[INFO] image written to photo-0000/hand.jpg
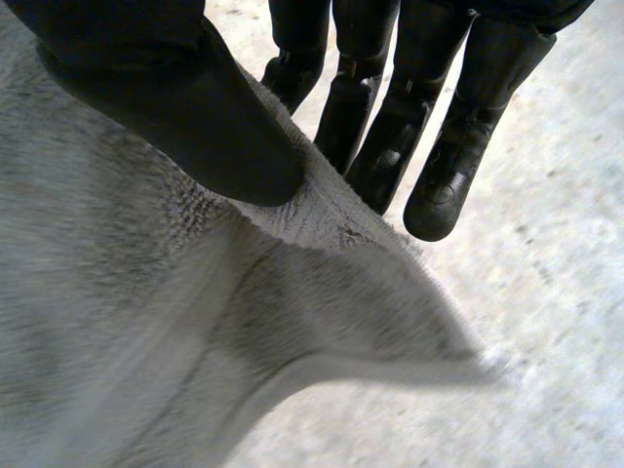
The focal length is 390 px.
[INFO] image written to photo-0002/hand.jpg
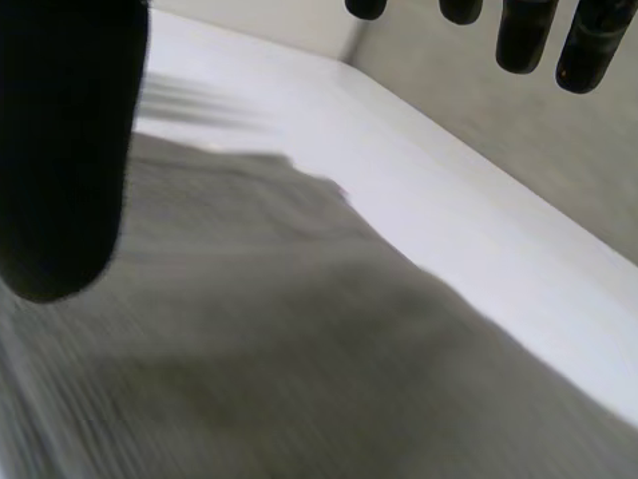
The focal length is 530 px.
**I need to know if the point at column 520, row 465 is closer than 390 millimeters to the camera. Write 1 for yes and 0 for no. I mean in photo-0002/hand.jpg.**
1

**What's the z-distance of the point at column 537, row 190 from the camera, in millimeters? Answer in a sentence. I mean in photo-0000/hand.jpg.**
The range from the camera to the point at column 537, row 190 is 647 millimeters.

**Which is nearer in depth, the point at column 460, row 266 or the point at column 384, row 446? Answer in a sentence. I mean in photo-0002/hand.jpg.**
Of the point at column 460, row 266 and the point at column 384, row 446, nearest the camera position is the point at column 384, row 446.

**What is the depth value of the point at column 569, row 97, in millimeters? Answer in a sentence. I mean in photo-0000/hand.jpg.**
Looking through the camera, the point at column 569, row 97 is about 702 millimeters away.

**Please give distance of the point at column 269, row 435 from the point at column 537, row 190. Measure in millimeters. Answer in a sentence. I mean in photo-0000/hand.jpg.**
The 3D distance between the point at column 269, row 435 and the point at column 537, row 190 comes to 573 millimeters.

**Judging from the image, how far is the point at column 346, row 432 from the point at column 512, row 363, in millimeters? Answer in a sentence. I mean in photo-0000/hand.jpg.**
distance from the point at column 346, row 432 to the point at column 512, row 363 is roughly 266 millimeters

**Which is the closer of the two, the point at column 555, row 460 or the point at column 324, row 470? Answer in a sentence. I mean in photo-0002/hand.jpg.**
Of the point at column 555, row 460 and the point at column 324, row 470, the camera is closer to the point at column 324, row 470.

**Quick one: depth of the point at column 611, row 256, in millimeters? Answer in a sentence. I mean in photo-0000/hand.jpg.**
Measured from the camera, the point at column 611, row 256 is 619 millimeters away.

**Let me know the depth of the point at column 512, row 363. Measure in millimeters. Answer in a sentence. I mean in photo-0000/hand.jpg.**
The point at column 512, row 363 sits 565 millimeters from the camera.

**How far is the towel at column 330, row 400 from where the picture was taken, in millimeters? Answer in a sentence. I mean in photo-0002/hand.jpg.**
The distance from the camera to the towel at column 330, row 400 is 213 millimeters.

